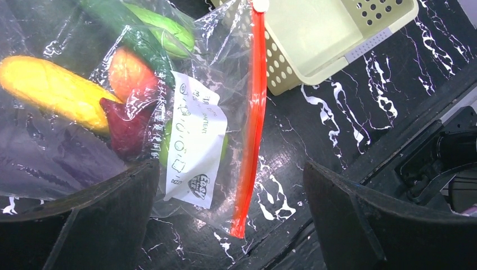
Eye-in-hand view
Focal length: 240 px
Imagine a barrier running down the right edge of the frame. Which would be nearer to it sideways, the zipper strip at [257, 93] or the red-orange tomato at [131, 75]? -> The zipper strip.
If the column index for the red-orange tomato at [131, 75] were accidentally copied from the zipper strip at [257, 93], would it be too large or too small, with columns numbered left to right? -> Too large.
Does the green round fruit at [166, 142] come before or after the image centre in a left-to-right scan? -> Before.
